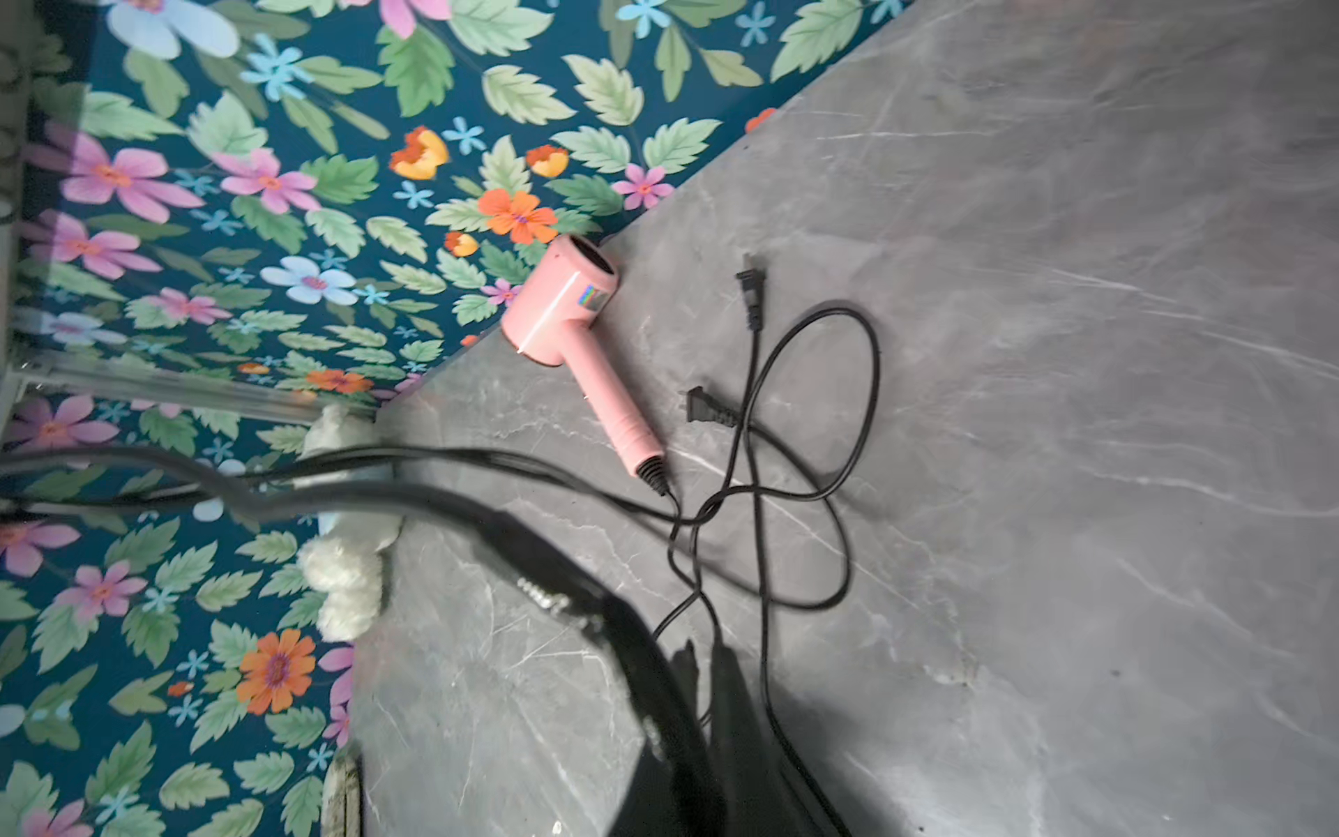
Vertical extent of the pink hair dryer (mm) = 78
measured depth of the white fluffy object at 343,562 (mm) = 547
